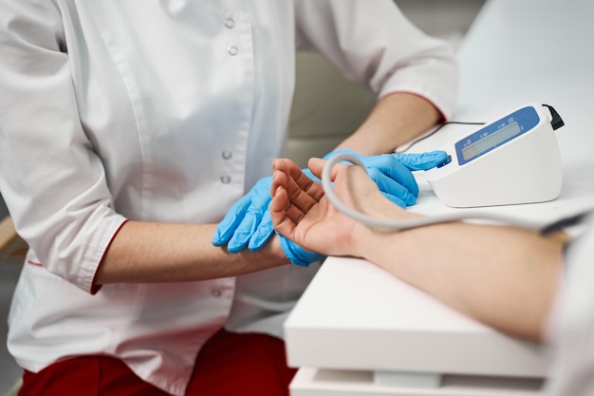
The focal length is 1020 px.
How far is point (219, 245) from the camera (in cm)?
112.6
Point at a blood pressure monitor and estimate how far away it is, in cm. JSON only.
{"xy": [503, 161], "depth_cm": 99.4}
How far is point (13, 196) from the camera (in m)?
1.17
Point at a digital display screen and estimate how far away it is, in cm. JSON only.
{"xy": [491, 141], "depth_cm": 102.2}
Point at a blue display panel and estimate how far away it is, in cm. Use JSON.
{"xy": [496, 134], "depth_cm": 102.5}
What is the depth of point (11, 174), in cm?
116.6
